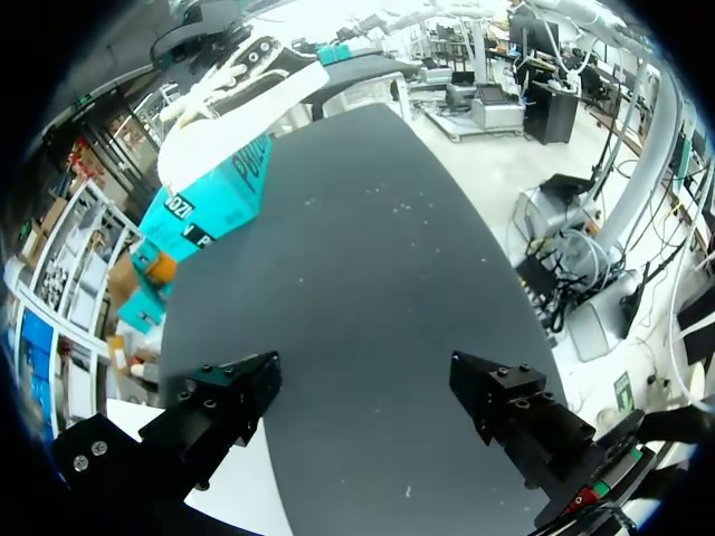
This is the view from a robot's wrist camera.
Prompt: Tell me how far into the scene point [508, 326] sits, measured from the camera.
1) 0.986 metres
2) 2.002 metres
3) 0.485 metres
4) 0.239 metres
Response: 4)

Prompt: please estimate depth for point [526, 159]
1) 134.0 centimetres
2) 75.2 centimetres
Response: 1)

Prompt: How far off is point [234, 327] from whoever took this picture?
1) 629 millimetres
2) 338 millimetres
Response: 2)

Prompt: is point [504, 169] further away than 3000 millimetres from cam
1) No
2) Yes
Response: 1)

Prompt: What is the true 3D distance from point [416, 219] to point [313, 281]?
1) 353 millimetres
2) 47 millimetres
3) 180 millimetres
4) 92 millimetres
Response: 3)

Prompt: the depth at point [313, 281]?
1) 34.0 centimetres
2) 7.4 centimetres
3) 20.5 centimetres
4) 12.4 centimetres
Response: 1)

